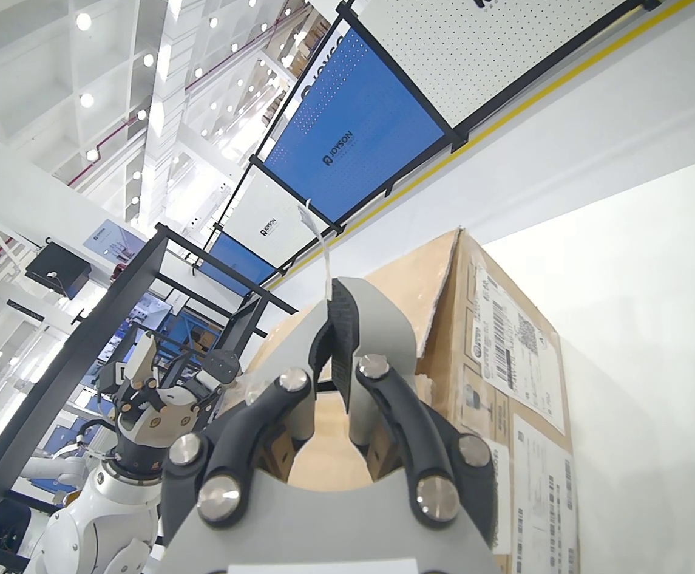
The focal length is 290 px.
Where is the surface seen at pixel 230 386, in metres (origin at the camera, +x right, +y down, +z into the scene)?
(-0.145, 0.125, 0.354)

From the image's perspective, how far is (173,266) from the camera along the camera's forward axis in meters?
3.890

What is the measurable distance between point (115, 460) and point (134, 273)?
1.883 ft

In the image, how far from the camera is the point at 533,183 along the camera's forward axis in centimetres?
137.9

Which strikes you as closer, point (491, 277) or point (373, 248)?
point (491, 277)

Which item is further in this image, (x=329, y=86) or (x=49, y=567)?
(x=329, y=86)

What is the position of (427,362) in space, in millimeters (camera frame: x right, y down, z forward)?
(44, 45, 169)

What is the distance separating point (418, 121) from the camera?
7.152 feet

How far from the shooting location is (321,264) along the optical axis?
315.3 centimetres

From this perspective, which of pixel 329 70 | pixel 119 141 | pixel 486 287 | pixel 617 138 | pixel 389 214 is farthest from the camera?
pixel 119 141

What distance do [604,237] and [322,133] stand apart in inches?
99.46

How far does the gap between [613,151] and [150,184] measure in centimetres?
576.5

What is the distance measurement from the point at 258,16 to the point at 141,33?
75.34 inches

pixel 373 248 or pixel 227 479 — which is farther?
pixel 373 248

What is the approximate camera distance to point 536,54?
165.6 cm

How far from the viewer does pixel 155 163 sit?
459.3cm

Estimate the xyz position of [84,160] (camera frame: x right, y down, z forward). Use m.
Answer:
(-3.810, -1.812, 3.953)

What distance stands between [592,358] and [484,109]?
2286 millimetres

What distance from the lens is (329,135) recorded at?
2.447 m

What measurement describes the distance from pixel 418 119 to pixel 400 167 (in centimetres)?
43.4

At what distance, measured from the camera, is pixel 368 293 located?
0.339 feet

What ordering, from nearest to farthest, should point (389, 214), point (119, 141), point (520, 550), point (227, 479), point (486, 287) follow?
point (227, 479) < point (520, 550) < point (486, 287) < point (389, 214) < point (119, 141)

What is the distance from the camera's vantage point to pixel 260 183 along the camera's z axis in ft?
10.008
